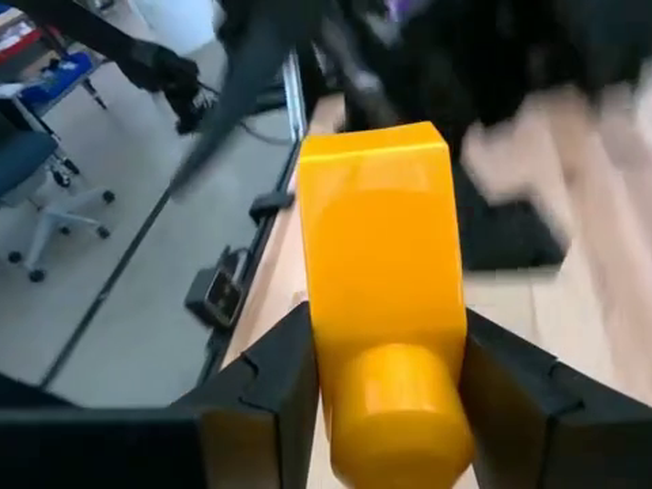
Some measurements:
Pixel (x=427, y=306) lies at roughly 84 mm from the camera.
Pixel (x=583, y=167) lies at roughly 423 mm from the camera.
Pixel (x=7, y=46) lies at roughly 3342 mm from the camera.
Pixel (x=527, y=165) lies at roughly 455 mm from the camera.
